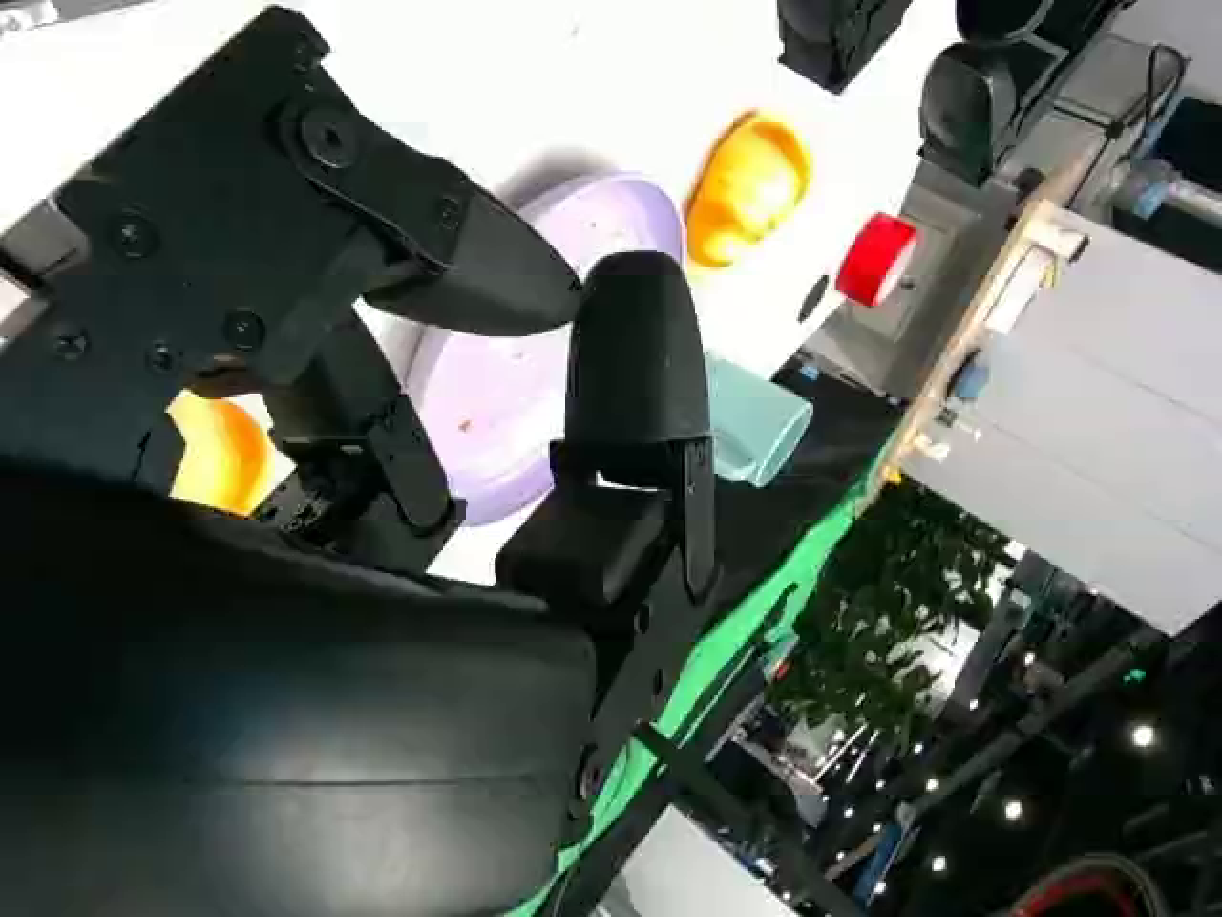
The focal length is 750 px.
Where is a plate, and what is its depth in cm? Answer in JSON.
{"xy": [631, 214], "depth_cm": 36.9}
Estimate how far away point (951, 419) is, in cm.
237.0
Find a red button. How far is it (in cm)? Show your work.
Position in the image: (879, 258)
Edges: (855, 302), (897, 216)
Span in pixels = √((897 − 855)² + (302 − 216)²) = 96 px
Real span ≈ 9.6 cm
Depth = focal length × real span ÷ span in pixels = 750 × 9.6 ÷ 96 = 75.0 cm
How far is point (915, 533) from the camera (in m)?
3.581
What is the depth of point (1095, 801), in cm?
401.1
